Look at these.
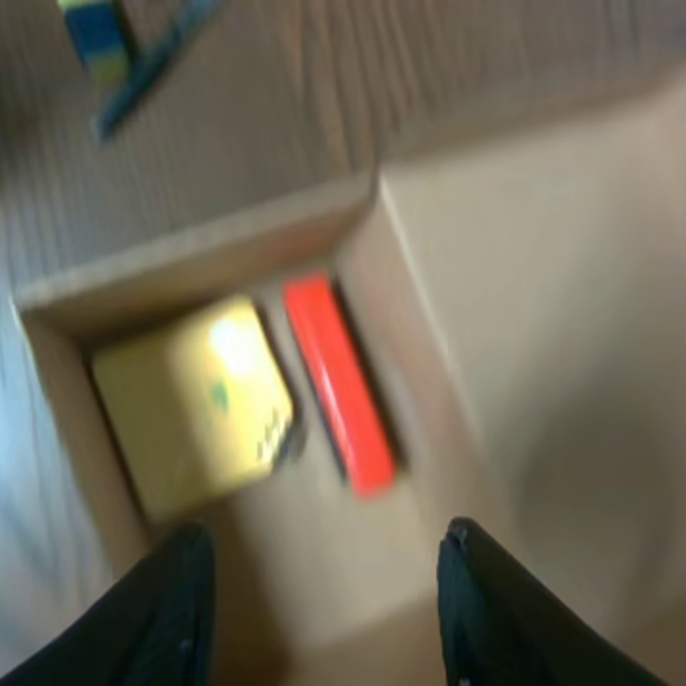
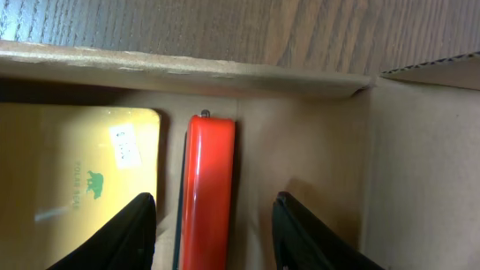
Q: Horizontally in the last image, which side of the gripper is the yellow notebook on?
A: Left
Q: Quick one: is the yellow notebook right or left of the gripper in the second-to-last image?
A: Left
